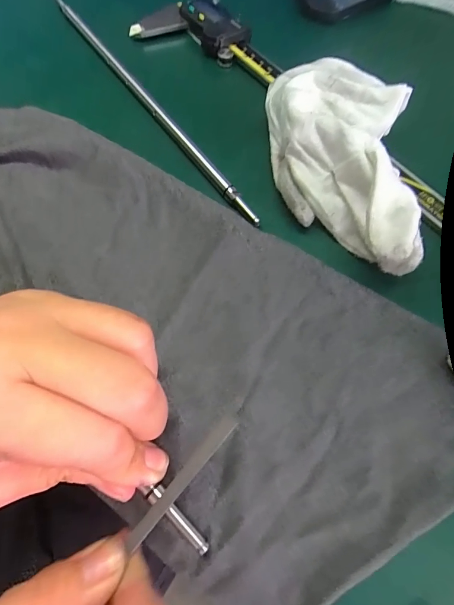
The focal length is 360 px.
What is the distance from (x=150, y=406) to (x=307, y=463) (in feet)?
0.229

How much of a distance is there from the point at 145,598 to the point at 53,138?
0.741 ft

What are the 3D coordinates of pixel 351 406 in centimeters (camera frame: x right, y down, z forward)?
(5.1, 4.3, 15.1)

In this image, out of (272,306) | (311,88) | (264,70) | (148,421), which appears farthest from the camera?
(264,70)

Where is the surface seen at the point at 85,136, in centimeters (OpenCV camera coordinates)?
(-8.2, -9.6, 20.3)

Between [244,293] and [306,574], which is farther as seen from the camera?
[244,293]

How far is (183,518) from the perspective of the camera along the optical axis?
5.14 inches

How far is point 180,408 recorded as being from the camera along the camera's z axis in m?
0.148

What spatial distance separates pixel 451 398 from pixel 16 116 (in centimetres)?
28.5

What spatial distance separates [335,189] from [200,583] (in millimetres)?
182

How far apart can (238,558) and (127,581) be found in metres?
0.039

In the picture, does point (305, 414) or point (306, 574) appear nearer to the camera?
point (306, 574)

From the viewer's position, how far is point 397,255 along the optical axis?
0.491 feet

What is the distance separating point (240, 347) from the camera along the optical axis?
160mm

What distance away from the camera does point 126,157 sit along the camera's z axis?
200mm

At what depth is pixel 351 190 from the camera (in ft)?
0.581

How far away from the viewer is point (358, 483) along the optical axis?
0.139 m

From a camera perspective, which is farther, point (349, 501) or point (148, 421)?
point (349, 501)

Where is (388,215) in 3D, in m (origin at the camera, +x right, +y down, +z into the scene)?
(0.069, -0.038, 0.156)

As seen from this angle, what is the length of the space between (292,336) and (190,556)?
9.3cm

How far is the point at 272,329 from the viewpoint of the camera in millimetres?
165

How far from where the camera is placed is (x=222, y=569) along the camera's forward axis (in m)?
0.128

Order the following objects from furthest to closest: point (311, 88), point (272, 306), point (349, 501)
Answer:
point (311, 88) > point (272, 306) > point (349, 501)
